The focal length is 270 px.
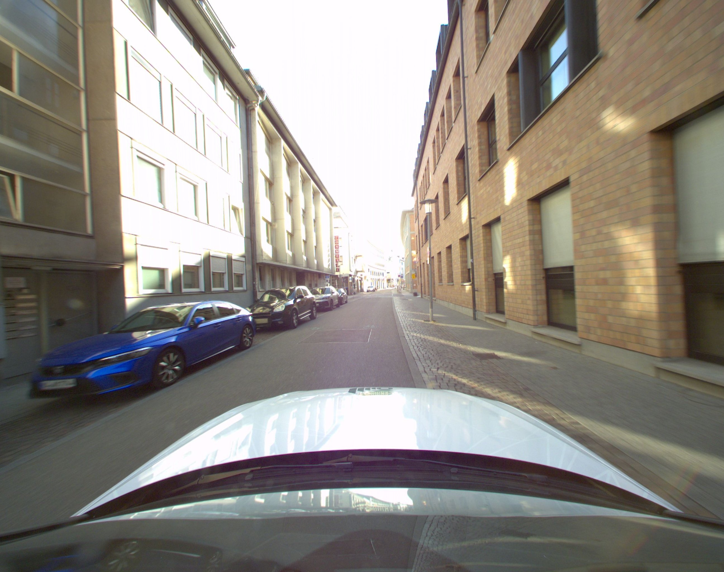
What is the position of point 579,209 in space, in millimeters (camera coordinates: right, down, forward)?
(4028, -1393, 5129)

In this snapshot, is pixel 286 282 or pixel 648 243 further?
pixel 286 282

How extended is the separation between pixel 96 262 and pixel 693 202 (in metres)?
12.1

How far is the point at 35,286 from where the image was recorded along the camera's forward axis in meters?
6.00

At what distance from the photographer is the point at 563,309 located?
676 centimetres

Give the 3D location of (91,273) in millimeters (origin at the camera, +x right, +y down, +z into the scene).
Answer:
(-7212, -285, 7097)

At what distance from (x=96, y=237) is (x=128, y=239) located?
72 cm

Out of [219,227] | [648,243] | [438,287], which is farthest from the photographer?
[438,287]

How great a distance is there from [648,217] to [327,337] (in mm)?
7253

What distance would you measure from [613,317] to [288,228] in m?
18.9

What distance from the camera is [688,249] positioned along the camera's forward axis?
365cm

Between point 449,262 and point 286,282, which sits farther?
point 286,282

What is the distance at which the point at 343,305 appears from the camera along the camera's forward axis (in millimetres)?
21126

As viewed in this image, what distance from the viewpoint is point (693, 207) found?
3567 millimetres

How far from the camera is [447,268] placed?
15.8m

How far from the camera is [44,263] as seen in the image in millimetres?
5544

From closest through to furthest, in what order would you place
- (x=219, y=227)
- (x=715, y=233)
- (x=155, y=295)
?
(x=715, y=233) → (x=155, y=295) → (x=219, y=227)

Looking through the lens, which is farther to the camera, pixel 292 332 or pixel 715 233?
pixel 292 332

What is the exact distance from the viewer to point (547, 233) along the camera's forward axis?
21.6ft

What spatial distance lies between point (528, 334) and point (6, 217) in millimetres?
11463

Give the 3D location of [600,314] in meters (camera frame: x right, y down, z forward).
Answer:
(4.12, 0.52, 4.77)

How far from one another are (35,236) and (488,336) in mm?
11077

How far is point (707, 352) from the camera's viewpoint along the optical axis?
11.8 ft
